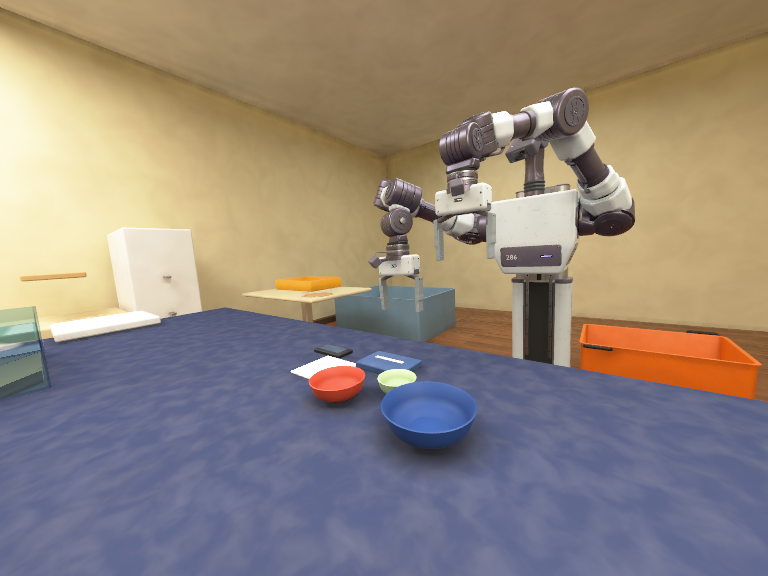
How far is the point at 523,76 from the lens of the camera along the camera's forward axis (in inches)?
126.88

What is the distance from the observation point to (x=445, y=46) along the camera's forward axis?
8.790 ft

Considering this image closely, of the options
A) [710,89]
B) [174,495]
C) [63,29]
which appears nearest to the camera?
[174,495]

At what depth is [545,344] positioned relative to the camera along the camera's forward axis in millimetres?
1095

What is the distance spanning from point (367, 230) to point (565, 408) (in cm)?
499.6

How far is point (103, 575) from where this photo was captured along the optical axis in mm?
276

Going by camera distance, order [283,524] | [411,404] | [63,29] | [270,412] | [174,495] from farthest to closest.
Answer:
[63,29]
[270,412]
[411,404]
[174,495]
[283,524]

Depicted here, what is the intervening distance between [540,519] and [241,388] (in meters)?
0.628

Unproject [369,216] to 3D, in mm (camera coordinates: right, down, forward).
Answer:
(-278, -1371, 5320)

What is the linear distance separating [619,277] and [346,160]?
174.44 inches

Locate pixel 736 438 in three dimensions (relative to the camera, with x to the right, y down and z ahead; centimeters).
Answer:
(52.6, 22.4, 41.4)

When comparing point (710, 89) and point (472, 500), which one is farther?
point (710, 89)

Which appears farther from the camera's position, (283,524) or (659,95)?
(659,95)

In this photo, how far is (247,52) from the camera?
2615 millimetres

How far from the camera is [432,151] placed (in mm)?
5009

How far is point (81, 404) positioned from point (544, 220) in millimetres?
1311

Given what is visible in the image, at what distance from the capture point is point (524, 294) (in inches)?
43.96

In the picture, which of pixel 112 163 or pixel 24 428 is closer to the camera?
pixel 24 428

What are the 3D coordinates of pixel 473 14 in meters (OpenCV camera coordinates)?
(0.752, -2.297, 2.331)

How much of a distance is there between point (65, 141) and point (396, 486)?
3609 mm

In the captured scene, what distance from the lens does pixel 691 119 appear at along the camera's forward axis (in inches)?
121.76

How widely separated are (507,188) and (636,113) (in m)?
1.590

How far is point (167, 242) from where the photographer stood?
7.410 feet
